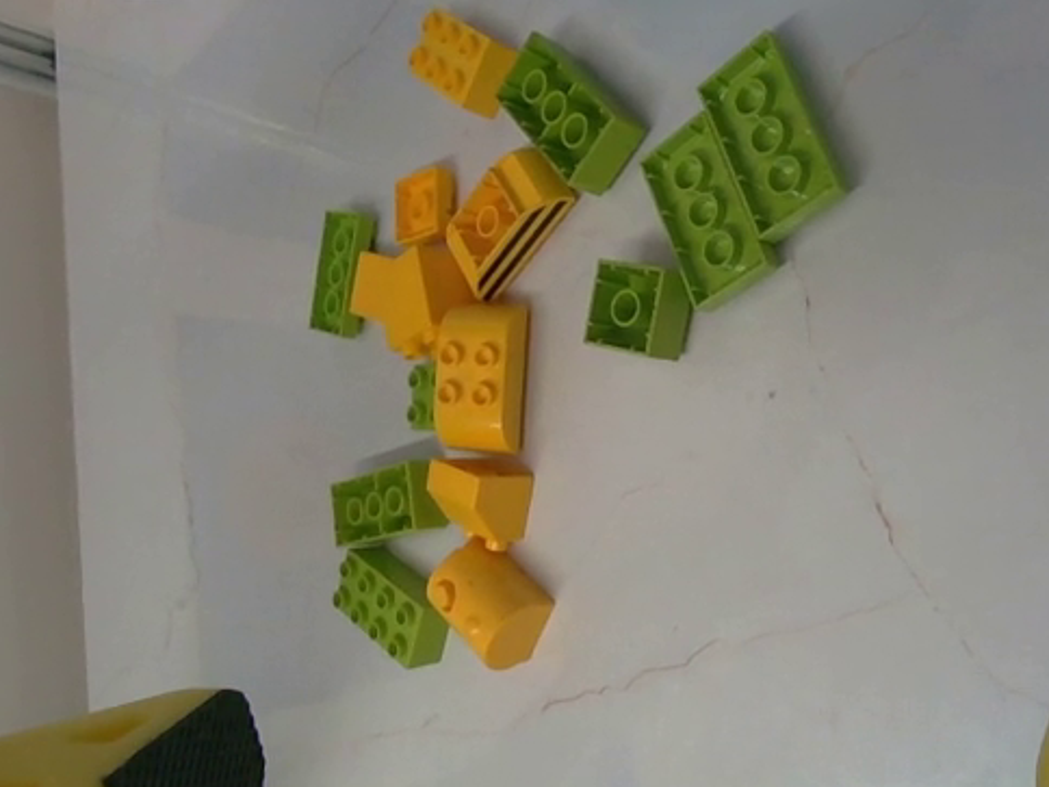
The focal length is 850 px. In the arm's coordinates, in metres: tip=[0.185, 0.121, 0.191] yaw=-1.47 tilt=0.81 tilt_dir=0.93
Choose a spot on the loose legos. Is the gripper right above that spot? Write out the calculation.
Loose legos: at (486, 343)
Spot straight below the gripper: (1045, 576)
Error right in the image ≈ -0.204 m
Error up in the image ≈ 0.080 m
Image right, in the arm's axes = (cos(yaw), sin(yaw)) = (cos(-1.47), sin(-1.47)) = (0.101, -0.995)
Image up, in the arm's axes = (-sin(yaw), cos(yaw)) = (0.995, 0.101)
Move = error right × image right + error up × image up = -0.204 × (0.101, -0.995) + 0.080 × (0.995, 0.101) = (0.059, 0.211) m
Goal = tip + move = (0.185, 0.121) + (0.059, 0.211) = (0.244, 0.332) m
Length of the move = √(0.059² + 0.211²) = 0.219 m
Lined up (within 0.02 m)? 0.219 ≥ 0.02, so no
